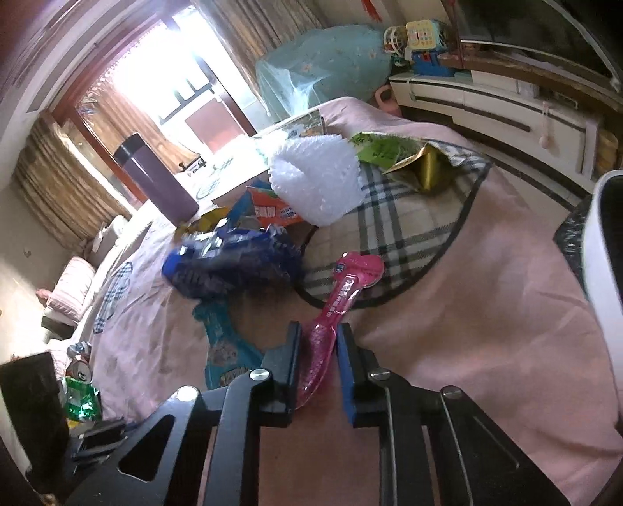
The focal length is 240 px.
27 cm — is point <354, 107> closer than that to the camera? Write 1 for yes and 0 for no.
0
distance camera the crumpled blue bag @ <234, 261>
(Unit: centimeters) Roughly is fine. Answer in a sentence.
From the viewpoint of this photo, the crumpled blue bag @ <234, 261> is 15 cm away.
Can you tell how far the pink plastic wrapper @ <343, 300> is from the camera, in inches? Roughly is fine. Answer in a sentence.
The camera sees the pink plastic wrapper @ <343, 300> at a depth of 5 in.
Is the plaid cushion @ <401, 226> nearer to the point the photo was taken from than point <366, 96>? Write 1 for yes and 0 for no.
1
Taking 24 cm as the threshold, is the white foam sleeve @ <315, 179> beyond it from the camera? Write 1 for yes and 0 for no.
0
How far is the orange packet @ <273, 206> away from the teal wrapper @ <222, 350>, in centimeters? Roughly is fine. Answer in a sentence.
Measured point to point, the orange packet @ <273, 206> and the teal wrapper @ <222, 350> are 12 cm apart.
